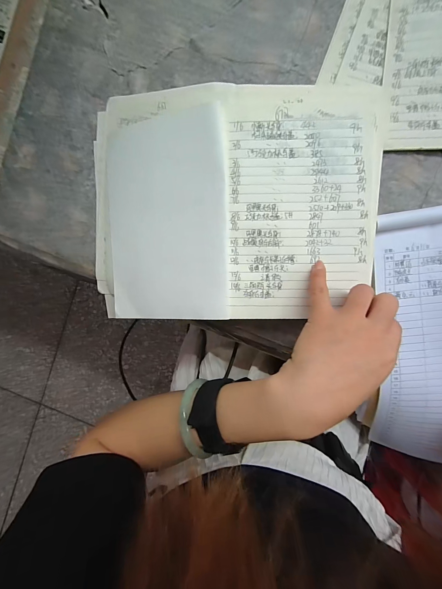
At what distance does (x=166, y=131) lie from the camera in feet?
0.820

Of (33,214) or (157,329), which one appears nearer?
(33,214)

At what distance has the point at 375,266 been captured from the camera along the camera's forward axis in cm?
26.0

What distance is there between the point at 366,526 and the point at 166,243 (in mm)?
343

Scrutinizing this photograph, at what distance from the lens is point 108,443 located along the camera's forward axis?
237mm

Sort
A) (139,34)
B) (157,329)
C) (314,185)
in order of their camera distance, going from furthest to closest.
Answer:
(157,329) → (139,34) → (314,185)

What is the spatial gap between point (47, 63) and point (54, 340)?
1142mm

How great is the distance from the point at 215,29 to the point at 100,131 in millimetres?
159

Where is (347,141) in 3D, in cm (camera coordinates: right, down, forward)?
(11.4, -13.8, 23.4)

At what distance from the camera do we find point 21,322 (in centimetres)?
120.9

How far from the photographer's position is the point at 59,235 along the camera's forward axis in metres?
0.292

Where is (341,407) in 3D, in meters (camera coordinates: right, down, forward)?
(0.081, 0.075, 0.173)

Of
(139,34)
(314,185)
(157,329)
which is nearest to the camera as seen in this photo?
(314,185)

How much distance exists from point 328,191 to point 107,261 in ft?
0.783

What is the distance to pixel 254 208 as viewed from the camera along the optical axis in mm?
241

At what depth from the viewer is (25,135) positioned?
287 millimetres

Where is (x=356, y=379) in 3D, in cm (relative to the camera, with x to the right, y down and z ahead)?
(9.5, 6.0, 18.1)

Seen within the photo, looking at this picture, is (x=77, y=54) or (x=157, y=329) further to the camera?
(x=157, y=329)

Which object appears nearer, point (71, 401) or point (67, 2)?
point (67, 2)

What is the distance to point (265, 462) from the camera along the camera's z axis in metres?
0.259

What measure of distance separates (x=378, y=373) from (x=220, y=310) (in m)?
0.137

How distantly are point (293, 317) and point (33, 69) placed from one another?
0.386 m

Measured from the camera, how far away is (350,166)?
0.236m
